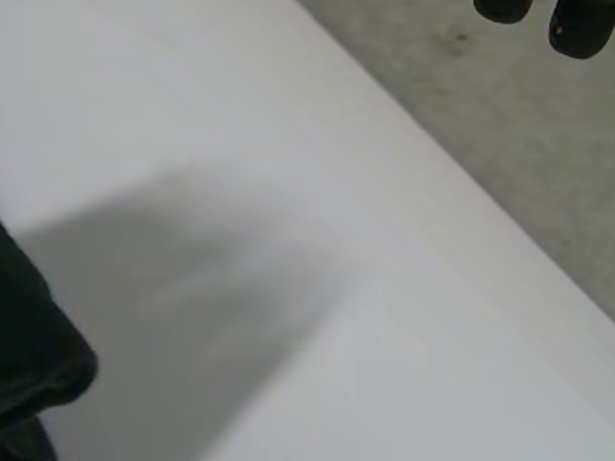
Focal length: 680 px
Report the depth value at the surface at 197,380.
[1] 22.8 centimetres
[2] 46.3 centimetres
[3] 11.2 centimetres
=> [1] 22.8 centimetres
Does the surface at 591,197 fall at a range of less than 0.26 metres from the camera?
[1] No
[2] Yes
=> [1] No
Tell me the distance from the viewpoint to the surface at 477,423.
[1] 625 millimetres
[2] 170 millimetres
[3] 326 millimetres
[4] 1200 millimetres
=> [3] 326 millimetres
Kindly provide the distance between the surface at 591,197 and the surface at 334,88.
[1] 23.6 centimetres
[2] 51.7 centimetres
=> [1] 23.6 centimetres
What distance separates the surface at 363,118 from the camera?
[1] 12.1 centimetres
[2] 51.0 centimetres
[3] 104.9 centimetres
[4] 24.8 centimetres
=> [2] 51.0 centimetres
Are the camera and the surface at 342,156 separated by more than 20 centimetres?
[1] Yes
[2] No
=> [1] Yes
